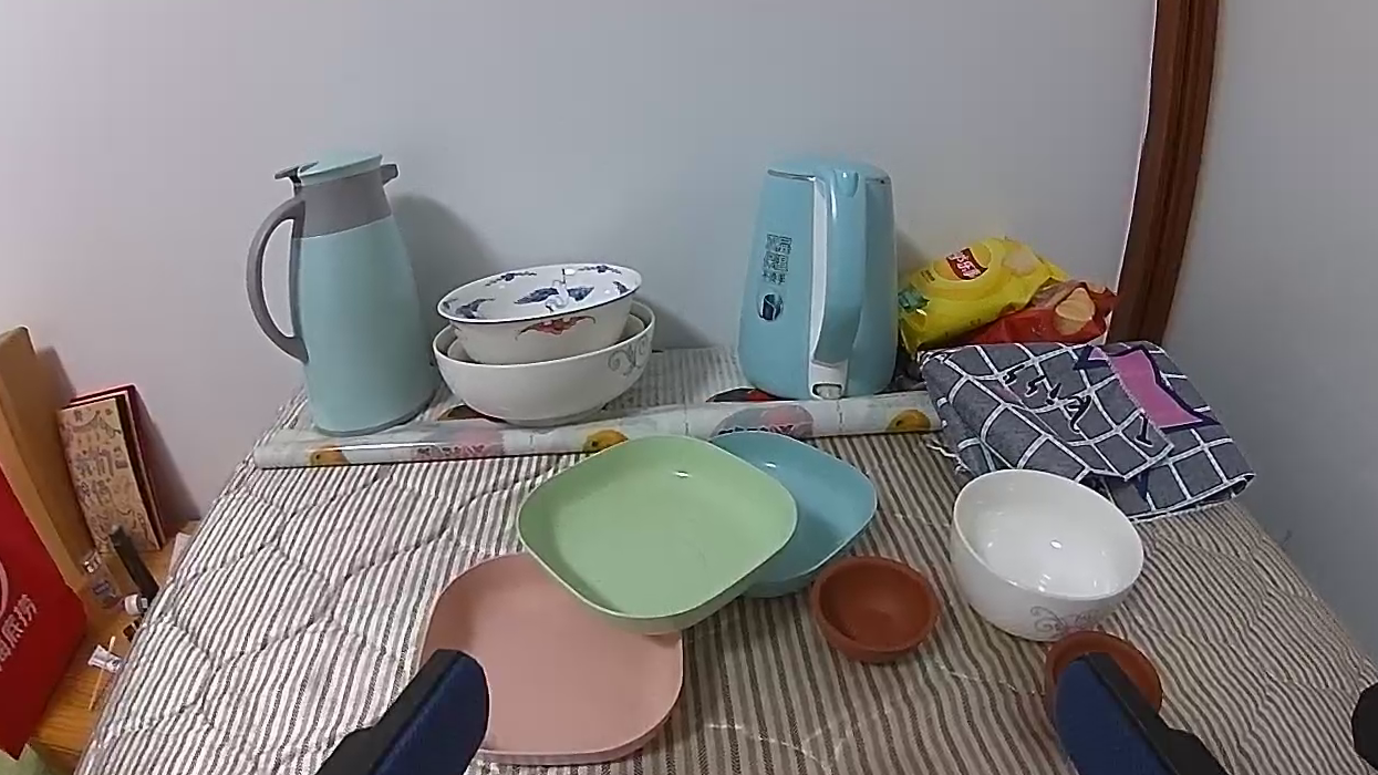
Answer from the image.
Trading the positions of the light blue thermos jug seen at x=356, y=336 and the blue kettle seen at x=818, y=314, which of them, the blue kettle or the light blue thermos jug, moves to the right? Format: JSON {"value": "the light blue thermos jug"}
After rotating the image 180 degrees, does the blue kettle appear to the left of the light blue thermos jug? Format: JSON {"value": "yes"}
